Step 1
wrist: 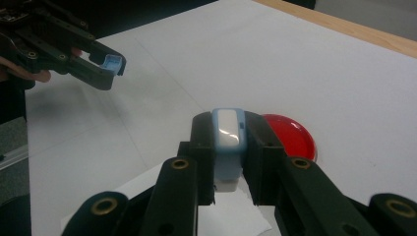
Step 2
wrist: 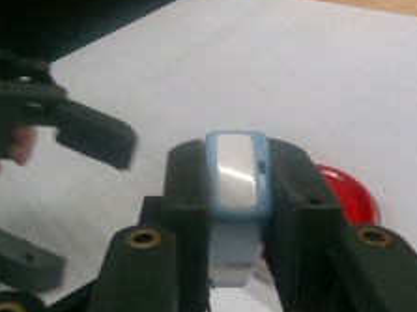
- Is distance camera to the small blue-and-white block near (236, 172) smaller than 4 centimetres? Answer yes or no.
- No
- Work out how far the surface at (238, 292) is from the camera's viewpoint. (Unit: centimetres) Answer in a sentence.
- It's 21.6 centimetres away.
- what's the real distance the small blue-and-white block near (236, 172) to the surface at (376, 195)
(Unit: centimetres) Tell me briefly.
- Somewhere around 18.2 centimetres.
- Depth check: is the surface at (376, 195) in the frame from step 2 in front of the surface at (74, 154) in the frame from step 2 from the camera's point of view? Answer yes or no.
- Yes
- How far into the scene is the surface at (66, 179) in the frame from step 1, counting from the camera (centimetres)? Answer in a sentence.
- I'd say 21.7 centimetres.
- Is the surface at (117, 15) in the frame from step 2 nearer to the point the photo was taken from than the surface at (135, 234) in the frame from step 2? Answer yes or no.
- No
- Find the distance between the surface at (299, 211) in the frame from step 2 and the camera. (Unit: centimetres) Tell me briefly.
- 7.5 centimetres from the camera.
